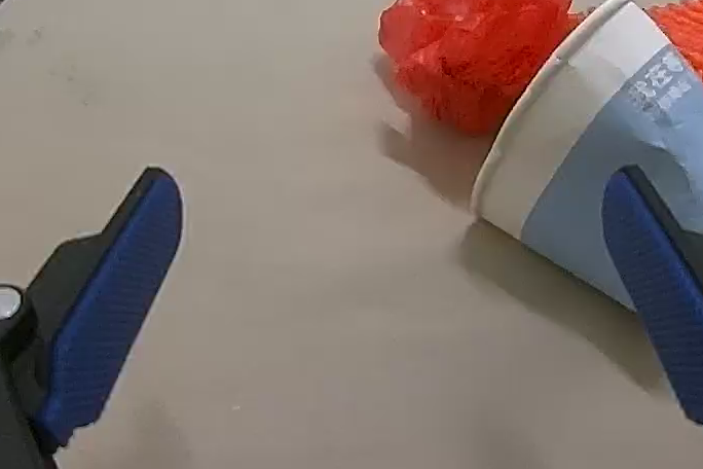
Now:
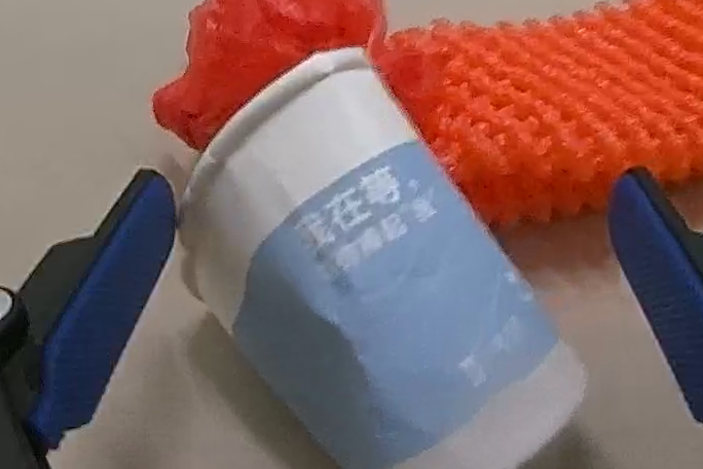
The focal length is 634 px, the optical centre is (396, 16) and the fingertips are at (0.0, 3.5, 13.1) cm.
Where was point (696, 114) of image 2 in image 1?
out of view
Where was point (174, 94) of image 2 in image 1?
[426, 56]
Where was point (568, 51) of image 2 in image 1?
[687, 24]
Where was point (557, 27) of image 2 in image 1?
[675, 10]
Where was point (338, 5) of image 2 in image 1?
out of view
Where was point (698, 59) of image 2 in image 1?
out of view
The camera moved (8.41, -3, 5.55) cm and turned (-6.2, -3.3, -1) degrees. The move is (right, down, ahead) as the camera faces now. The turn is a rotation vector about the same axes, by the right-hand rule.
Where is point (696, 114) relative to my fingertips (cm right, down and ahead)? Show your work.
Match in image 1: out of view, so can't triangulate
Estimated depth ≈ 15.6 cm
Right of the camera ≈ 8.1 cm
Down from the camera ≈ 2.6 cm
Offset = (right, down, depth) - fingertips = (8.1, 2.6, 15.6) - (0.0, 3.5, 13.1) = (8.1, -0.9, 2.5) cm
Between the fingers? no
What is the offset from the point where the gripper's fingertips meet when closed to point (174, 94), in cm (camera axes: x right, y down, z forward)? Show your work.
Match in image 1: (426, 56)
Lens distortion: small
Corrected for the turn = (426, 56) rotated by (6.2, 3.3, 1) degrees = (463, -12)
Parallax in x = 463 - 174 = 289 px
Pixels from centre = 463 - 396 = 67 px
Depth = (focal length · move right - pixels from centre · move ahead) / parallax = (634 · 8.41 - 67 · 5.55) / 289 = (5331.94 - 371.85) / 289 = 4960.09 / 289 = 17.2 cm
Right of the camera ≈ -6.3 cm
Down from the camera ≈ 2.2 cm
Offset = (right, down, depth) - fingertips = (-6.3, 2.2, 17.2) - (0.0, 3.5, 13.1) = (-6.3, -1.3, 4.1) cm
Between the fingers? no
